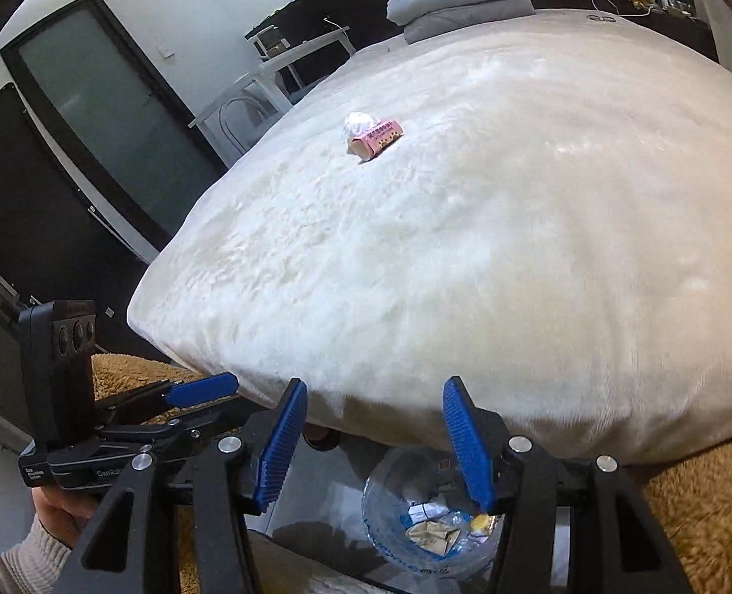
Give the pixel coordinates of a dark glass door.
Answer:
(108, 109)

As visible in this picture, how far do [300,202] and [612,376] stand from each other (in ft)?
1.22

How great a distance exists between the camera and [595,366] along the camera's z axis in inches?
5.22

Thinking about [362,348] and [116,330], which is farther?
[116,330]

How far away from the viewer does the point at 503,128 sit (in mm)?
267

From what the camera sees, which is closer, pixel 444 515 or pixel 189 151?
pixel 444 515

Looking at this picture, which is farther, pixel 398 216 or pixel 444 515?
pixel 444 515

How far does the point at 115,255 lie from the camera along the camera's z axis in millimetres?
976

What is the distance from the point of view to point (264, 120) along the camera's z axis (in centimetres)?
163.4

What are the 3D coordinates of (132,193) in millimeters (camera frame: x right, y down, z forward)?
(-1153, -524, 1151)

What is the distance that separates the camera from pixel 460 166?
256mm

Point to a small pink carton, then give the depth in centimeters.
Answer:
(379, 138), 33.6 centimeters

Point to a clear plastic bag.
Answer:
[384,517]

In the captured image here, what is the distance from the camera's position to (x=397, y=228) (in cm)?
26.1

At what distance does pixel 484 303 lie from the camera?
0.18 meters

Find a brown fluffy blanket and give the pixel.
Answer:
(704,509)

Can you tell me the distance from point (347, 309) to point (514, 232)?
0.14m

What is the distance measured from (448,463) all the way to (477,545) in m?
0.18

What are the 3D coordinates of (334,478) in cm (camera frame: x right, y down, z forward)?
(-7.6, 42.5, 63.7)

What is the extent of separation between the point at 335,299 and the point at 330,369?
5.9 cm

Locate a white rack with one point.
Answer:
[270, 79]

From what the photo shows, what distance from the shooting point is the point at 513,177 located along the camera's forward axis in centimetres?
22.7

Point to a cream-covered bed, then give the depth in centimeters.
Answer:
(503,237), 20.3 centimeters
